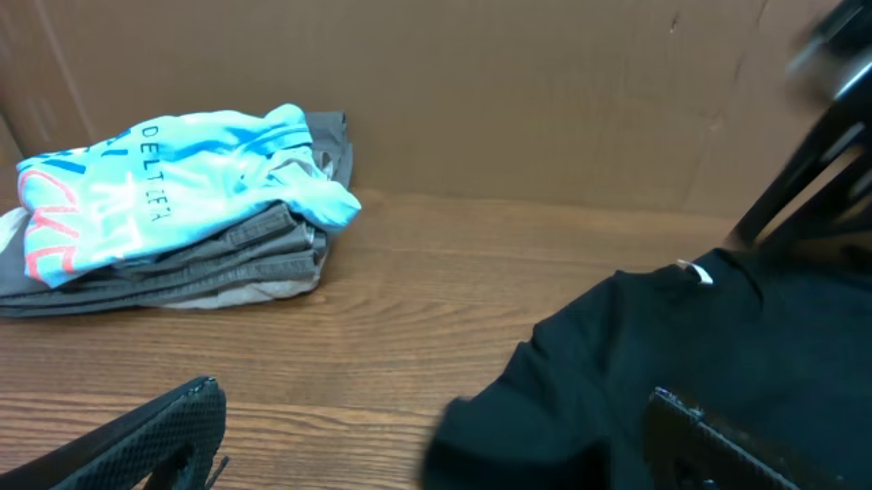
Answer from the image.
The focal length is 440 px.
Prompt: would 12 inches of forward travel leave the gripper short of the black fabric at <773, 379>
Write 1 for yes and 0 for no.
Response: 0

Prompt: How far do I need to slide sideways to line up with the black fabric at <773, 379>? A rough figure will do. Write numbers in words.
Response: ten inches to the right

